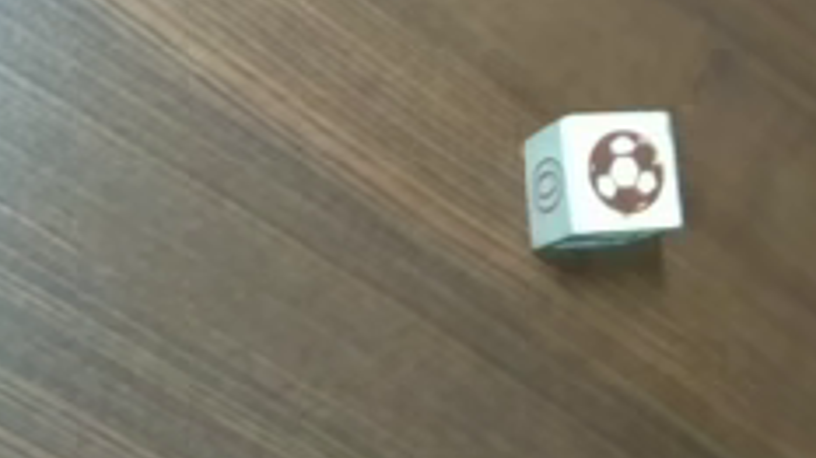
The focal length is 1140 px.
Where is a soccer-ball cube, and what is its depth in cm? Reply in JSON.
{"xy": [600, 155], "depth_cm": 28.5}
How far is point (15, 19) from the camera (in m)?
0.290
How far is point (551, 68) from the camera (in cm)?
31.8
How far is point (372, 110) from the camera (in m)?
0.307
